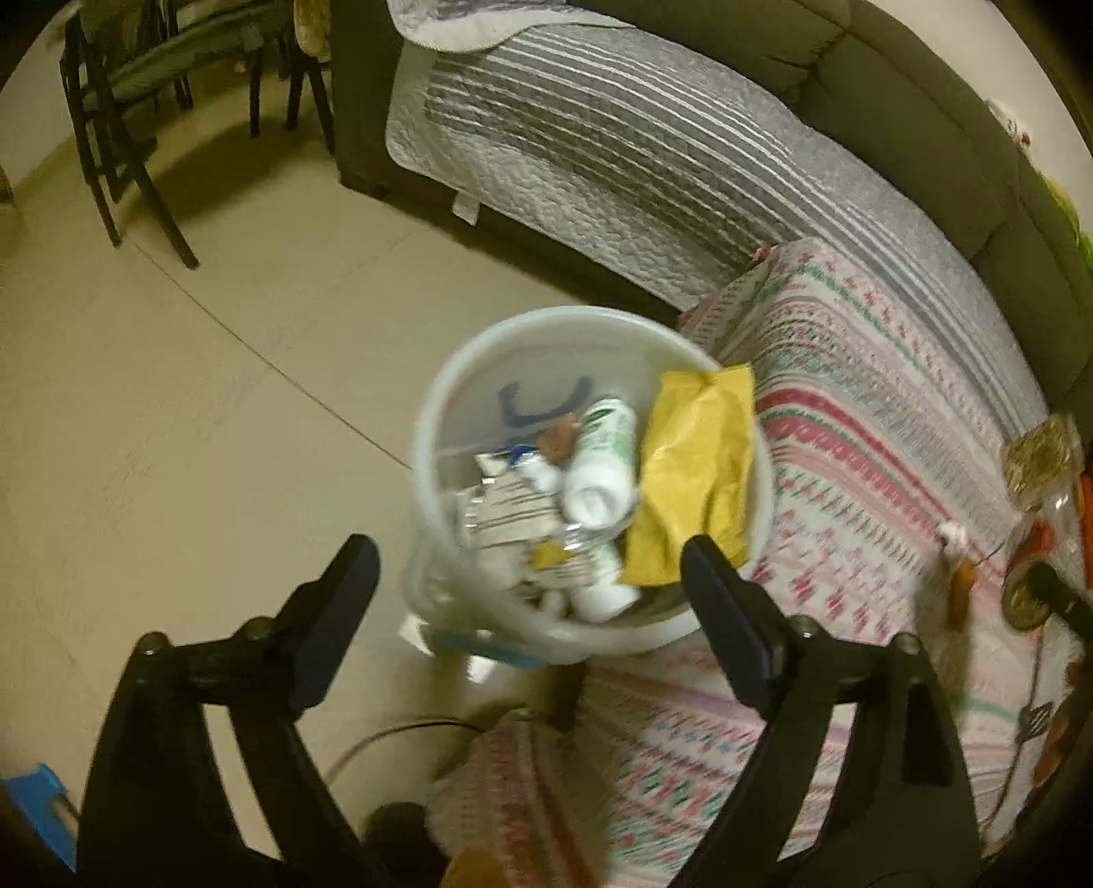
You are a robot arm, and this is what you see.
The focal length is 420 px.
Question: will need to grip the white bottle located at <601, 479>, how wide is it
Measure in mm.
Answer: 33

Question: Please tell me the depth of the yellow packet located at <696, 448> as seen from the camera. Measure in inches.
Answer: 8.1

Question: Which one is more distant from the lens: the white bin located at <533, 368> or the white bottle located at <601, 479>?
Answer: white bin

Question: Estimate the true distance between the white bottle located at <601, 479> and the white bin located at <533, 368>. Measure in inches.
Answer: 3.7

